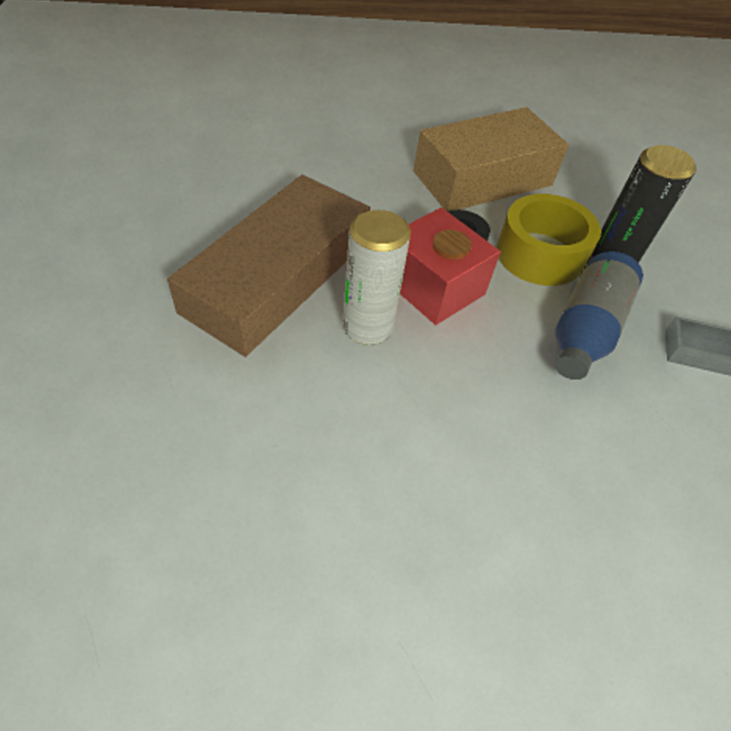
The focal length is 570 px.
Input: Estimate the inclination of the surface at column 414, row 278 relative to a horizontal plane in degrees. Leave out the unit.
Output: 90
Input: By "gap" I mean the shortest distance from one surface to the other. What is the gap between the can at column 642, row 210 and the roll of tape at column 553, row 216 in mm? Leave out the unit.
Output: 7
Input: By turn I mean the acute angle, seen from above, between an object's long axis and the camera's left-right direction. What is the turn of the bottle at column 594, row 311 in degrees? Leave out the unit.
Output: 61
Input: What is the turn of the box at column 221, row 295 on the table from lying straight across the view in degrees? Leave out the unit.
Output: 56
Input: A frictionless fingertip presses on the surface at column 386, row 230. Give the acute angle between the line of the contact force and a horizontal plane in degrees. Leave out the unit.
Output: 90
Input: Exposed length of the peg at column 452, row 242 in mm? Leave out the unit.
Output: 6
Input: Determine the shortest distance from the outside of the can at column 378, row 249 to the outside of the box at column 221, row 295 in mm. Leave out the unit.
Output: 48
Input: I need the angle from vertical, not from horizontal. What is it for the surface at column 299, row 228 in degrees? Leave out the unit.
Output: 90
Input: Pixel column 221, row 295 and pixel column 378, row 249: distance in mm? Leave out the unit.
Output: 165
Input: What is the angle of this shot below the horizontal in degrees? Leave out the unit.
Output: 53
